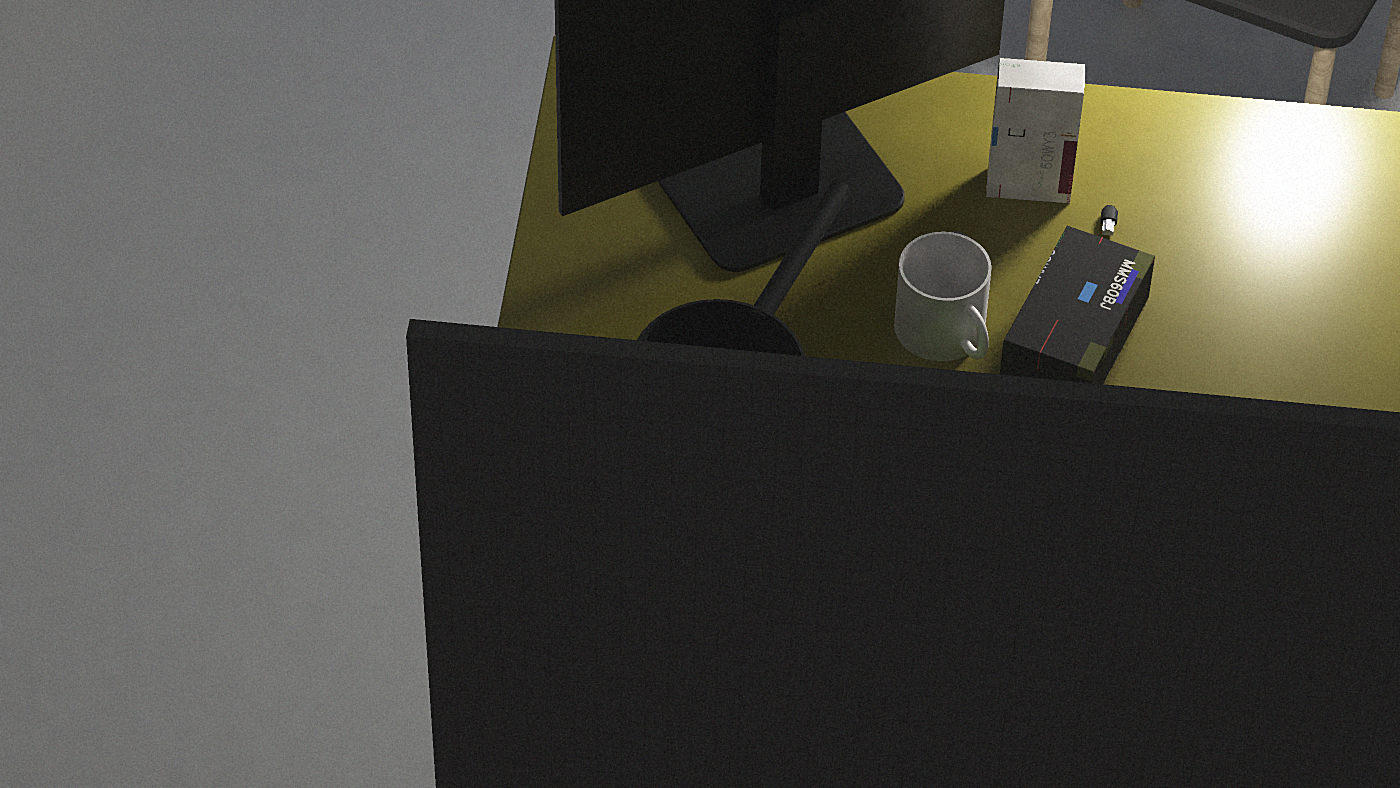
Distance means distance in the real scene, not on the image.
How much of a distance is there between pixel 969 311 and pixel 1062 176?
0.813 feet

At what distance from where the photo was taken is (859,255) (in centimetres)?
398.2

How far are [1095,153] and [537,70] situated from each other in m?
1.506

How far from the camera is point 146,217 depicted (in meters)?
5.239

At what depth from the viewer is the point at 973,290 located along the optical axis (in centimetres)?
391.9

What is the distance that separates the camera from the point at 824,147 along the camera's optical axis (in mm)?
4065

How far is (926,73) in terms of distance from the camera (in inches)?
157.99

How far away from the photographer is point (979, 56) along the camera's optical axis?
4035mm

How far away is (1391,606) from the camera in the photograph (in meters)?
3.461

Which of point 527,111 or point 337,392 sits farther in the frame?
point 527,111

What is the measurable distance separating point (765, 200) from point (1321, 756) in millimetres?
829

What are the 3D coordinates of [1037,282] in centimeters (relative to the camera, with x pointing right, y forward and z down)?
(33.5, 387.5, -11.1)

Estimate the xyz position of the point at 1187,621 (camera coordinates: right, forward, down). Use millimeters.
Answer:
(439, 3511, 205)

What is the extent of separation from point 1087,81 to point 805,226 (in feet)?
5.432

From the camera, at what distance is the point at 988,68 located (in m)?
5.443

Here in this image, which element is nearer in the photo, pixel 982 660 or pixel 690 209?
pixel 982 660

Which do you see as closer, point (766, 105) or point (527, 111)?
point (766, 105)
